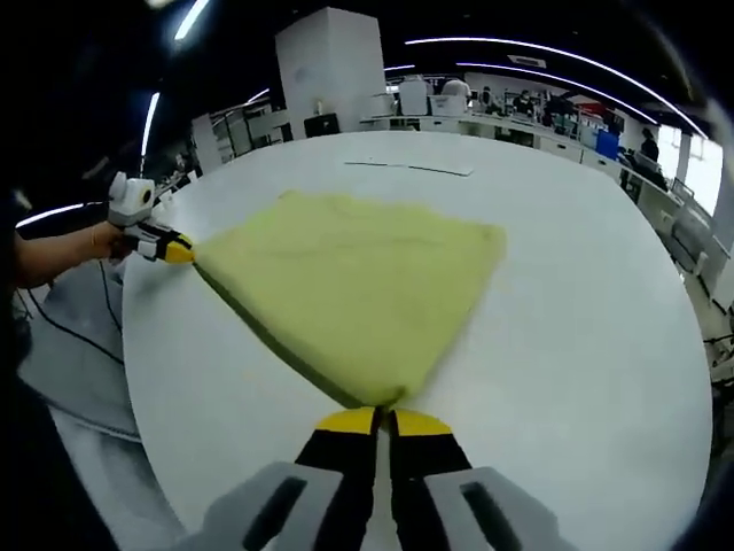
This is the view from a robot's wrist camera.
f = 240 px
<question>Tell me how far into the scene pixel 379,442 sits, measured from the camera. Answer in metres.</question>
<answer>The camera is 0.107 metres from pixel 379,442.</answer>
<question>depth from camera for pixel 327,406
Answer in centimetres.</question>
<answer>The depth is 12.7 centimetres.</answer>
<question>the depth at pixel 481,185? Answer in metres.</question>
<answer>0.353 metres.</answer>
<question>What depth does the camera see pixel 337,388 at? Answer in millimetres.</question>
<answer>Pixel 337,388 sits about 133 millimetres away.</answer>
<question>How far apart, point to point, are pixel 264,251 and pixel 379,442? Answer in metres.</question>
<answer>0.229 metres or so.</answer>
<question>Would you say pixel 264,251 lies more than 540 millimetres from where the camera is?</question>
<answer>no</answer>
